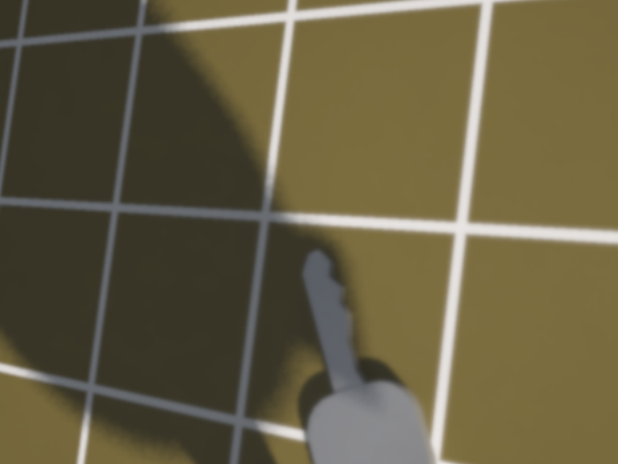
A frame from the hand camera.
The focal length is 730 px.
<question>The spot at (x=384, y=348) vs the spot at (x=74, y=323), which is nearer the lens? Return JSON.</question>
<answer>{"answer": "spot at (x=384, y=348)"}</answer>
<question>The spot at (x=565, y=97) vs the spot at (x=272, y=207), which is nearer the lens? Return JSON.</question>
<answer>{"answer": "spot at (x=565, y=97)"}</answer>
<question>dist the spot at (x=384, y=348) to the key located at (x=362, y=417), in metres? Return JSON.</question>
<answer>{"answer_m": 0.013}</answer>
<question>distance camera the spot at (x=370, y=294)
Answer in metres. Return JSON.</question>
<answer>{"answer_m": 0.130}</answer>
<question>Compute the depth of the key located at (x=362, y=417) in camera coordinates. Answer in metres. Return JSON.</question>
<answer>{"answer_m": 0.124}</answer>
